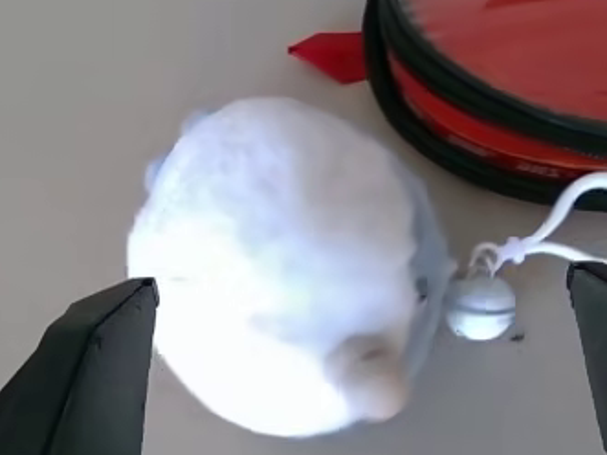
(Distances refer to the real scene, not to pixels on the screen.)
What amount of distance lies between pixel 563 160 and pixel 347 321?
0.324 ft

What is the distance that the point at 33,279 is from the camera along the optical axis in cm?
24.8

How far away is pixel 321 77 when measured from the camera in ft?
0.944

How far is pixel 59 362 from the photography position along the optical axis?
0.301ft

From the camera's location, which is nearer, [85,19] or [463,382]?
[463,382]

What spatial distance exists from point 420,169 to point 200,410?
0.359 ft

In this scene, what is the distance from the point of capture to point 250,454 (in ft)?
0.660

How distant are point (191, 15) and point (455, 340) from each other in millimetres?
192

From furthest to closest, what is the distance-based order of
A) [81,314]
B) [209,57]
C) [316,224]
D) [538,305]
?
[209,57], [538,305], [316,224], [81,314]

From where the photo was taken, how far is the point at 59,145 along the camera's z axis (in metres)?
0.285

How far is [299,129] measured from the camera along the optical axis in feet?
0.549

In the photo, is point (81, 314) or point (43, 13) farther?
point (43, 13)

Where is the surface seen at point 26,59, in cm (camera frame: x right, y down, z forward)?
(-12.0, -7.3, 32.0)

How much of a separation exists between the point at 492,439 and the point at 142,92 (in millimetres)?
192

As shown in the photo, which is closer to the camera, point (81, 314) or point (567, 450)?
point (81, 314)

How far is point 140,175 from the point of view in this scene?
0.270 metres

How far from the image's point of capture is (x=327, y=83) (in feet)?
0.937

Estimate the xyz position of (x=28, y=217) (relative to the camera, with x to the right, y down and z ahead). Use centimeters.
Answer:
(-10.0, -0.3, 26.5)

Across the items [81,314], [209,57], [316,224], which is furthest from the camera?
[209,57]

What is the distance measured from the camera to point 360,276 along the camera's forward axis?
15.5cm

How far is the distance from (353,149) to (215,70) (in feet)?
0.485

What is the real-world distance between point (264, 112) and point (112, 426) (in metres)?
0.092

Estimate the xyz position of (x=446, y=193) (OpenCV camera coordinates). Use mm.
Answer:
(48, -11, 246)
